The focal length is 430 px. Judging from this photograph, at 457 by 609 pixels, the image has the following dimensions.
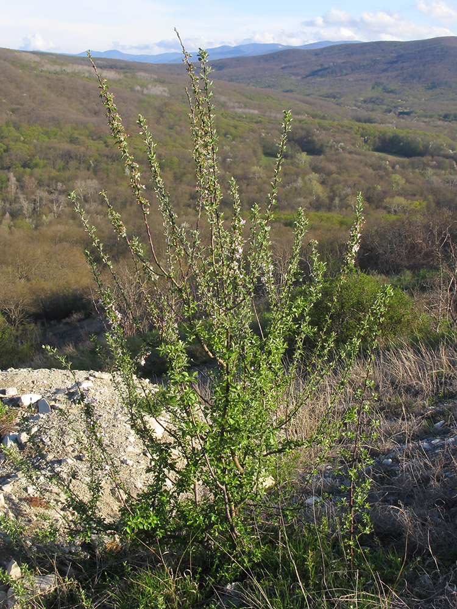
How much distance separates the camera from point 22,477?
419 cm

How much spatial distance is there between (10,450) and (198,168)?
2.22m

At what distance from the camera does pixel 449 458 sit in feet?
11.4

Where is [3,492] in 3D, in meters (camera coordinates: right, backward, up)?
(-2.02, -3.88, -1.70)

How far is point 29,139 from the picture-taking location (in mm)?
50594

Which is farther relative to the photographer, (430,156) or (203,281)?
(430,156)

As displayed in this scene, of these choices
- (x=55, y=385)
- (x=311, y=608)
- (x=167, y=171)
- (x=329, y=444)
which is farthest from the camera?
(x=167, y=171)

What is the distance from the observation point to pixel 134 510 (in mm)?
2830

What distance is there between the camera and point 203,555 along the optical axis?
9.49 ft

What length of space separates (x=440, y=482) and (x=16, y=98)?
67884 mm

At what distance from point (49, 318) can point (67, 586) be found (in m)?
24.0

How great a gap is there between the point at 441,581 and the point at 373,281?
711 centimetres

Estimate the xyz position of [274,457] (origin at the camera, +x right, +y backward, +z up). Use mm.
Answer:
(301, -2824, -998)

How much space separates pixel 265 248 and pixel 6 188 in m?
47.9

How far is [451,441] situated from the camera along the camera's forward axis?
3.76 m

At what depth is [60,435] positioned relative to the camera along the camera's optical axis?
16.2 feet

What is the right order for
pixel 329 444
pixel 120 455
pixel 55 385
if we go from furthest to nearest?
pixel 55 385
pixel 120 455
pixel 329 444

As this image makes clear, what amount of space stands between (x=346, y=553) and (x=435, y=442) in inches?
68.5

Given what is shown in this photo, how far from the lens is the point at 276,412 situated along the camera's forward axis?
3.14 meters

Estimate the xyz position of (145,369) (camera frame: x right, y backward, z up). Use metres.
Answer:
(-2.22, -11.52, -1.75)

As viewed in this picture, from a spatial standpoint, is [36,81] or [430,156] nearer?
[430,156]

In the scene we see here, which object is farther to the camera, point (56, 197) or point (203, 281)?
point (56, 197)

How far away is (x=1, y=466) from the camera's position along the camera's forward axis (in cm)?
441
